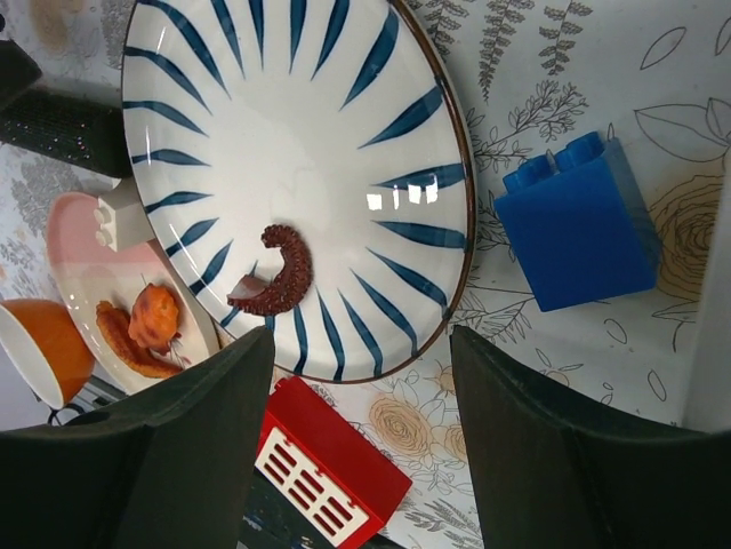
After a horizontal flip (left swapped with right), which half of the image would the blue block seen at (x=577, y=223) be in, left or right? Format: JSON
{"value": "left"}
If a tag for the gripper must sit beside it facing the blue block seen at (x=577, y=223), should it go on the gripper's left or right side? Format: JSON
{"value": "right"}
